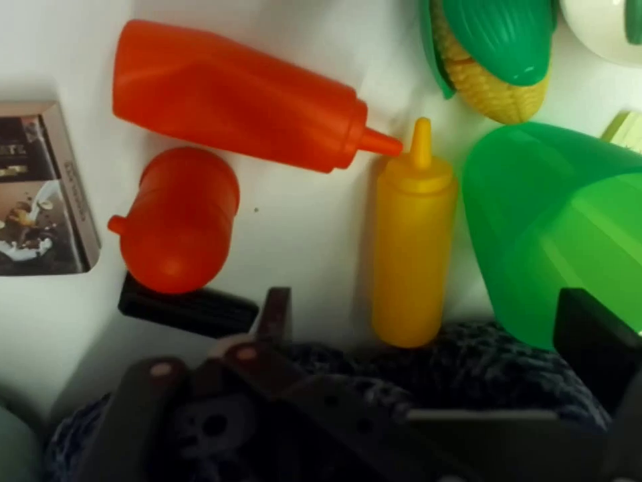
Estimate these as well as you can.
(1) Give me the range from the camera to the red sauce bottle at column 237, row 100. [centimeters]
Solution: About 17.4 cm.
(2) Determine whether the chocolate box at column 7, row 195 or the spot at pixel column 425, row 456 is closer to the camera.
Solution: The spot at pixel column 425, row 456, I think.
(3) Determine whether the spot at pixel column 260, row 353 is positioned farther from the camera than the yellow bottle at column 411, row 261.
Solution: No.
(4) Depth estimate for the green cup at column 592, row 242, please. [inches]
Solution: It's about 8.1 in away.
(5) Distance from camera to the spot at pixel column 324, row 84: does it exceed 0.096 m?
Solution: Yes.
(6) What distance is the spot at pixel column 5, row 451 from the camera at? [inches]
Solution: Roughly 10.0 in from the viewpoint.
